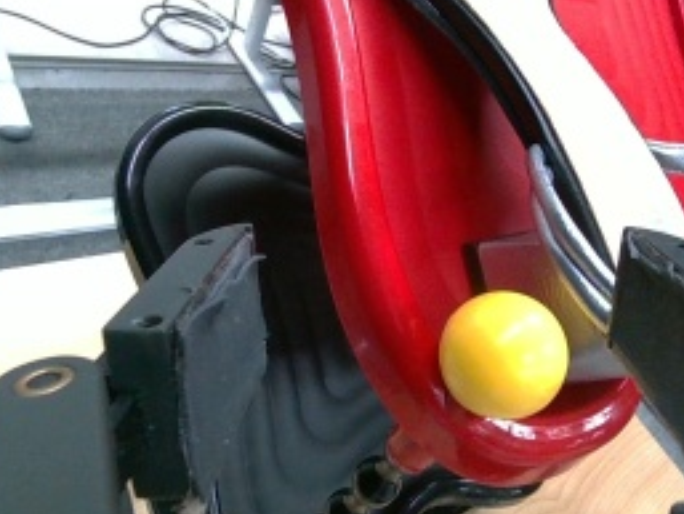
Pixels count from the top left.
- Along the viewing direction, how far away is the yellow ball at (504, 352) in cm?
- Roughly 12.8 cm.
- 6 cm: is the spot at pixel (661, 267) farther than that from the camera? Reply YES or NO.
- YES
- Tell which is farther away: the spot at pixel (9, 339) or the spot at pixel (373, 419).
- The spot at pixel (9, 339) is farther.
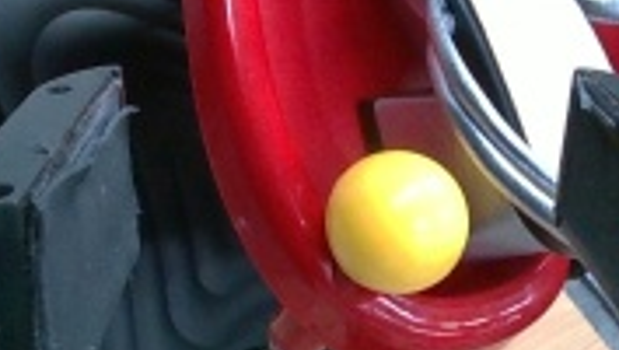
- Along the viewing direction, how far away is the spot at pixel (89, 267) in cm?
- Roughly 9.2 cm.
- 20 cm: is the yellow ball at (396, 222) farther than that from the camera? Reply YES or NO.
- NO
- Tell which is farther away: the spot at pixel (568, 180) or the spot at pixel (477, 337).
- The spot at pixel (477, 337) is farther.
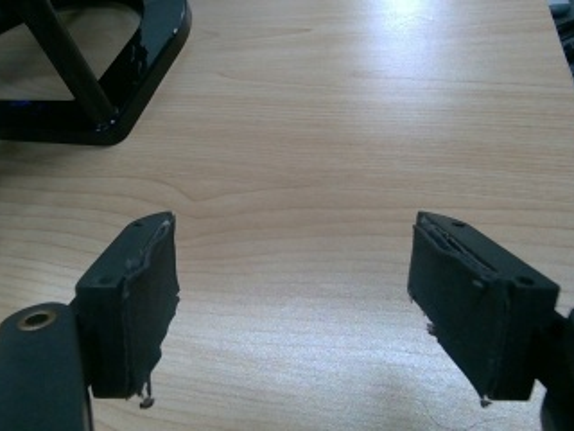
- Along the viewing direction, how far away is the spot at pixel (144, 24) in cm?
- Roughly 30.1 cm.
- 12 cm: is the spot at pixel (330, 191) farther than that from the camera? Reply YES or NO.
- YES
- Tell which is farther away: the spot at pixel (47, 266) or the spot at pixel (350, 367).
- The spot at pixel (47, 266) is farther.
